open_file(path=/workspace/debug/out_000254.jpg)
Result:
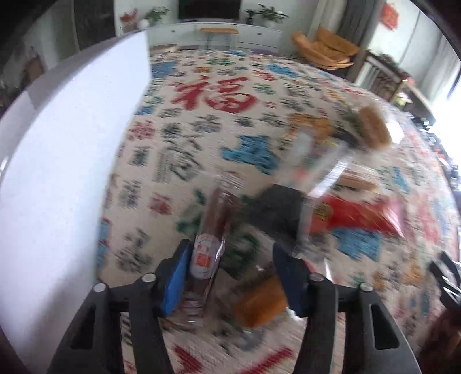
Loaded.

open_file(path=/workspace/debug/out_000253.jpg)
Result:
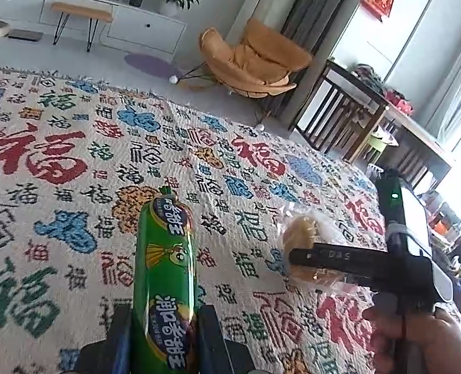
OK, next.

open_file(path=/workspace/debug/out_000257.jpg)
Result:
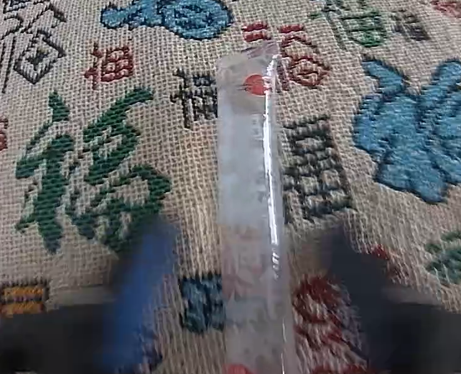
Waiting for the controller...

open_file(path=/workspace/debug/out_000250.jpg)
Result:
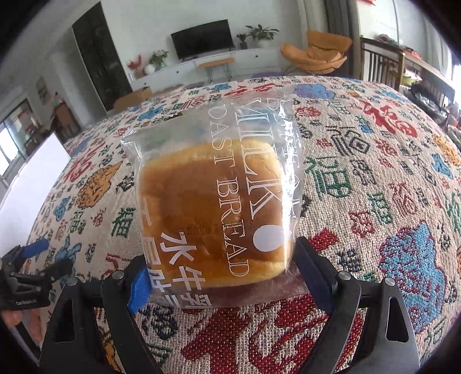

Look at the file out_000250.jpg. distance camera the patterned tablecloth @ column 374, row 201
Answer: 4.8 inches.
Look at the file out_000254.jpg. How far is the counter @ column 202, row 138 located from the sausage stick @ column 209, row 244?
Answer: 4.6 inches.
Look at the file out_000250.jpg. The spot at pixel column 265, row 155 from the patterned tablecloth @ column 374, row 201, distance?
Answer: 5.0 inches.
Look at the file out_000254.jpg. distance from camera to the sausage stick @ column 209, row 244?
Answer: 4.3 inches.
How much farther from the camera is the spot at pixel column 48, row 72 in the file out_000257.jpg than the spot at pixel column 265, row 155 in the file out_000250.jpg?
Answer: 2.9 inches.
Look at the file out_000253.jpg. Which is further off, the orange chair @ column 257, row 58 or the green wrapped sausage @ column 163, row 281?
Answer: The orange chair.
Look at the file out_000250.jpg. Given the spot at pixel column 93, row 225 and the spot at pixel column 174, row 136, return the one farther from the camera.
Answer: The spot at pixel column 93, row 225.
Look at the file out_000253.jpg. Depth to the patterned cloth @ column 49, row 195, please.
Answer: 12.4 inches.
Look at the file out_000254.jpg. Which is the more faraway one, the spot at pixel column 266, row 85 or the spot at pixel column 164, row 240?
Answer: The spot at pixel column 266, row 85.
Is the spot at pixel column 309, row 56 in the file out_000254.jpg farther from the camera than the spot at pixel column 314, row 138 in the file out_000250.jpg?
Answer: Yes.
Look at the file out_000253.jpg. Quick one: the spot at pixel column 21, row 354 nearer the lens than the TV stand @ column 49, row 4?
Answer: Yes.
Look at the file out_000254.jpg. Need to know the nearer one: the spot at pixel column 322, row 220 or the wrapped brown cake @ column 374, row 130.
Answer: The spot at pixel column 322, row 220.
